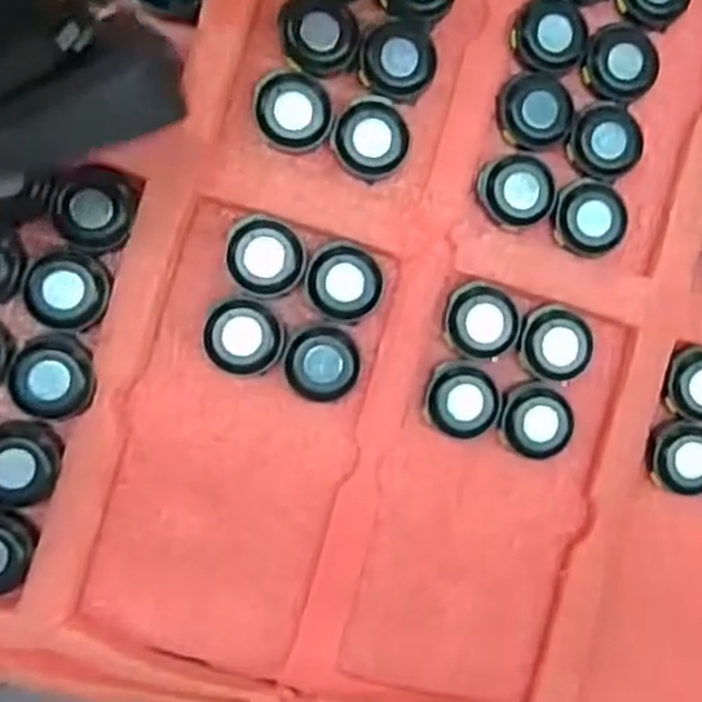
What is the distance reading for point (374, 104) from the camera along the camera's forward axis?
12.45 inches

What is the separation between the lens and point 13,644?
323 mm

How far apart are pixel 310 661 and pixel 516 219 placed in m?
0.19

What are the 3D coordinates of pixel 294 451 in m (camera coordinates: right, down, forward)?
(-0.020, 0.038, 0.332)

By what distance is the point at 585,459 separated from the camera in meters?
0.34

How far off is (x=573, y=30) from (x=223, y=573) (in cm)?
25.0

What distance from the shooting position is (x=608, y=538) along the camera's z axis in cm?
32.9

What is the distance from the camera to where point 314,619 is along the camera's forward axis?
33.1cm

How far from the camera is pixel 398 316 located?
32.7cm

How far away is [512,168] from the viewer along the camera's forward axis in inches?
12.50

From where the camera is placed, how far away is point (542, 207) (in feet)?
1.05

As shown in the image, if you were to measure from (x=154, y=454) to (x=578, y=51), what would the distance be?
22.6 centimetres

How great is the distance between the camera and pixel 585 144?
0.32 metres

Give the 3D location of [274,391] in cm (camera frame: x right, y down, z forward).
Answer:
(-2.8, 1.5, 33.1)

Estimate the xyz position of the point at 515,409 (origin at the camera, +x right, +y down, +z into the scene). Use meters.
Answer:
(0.065, 0.022, 0.322)

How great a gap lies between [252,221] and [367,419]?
0.286 feet

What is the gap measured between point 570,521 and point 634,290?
0.10m

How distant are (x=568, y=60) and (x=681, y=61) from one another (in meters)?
0.05
